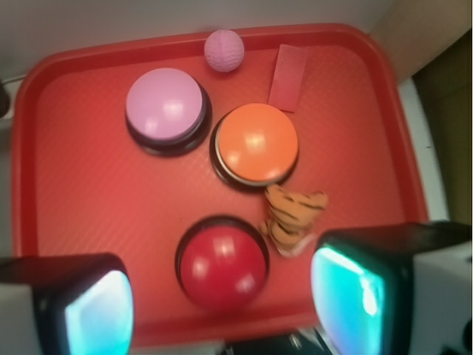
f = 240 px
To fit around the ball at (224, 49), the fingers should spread 4.1 cm.
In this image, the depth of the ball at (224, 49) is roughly 23.7 cm.
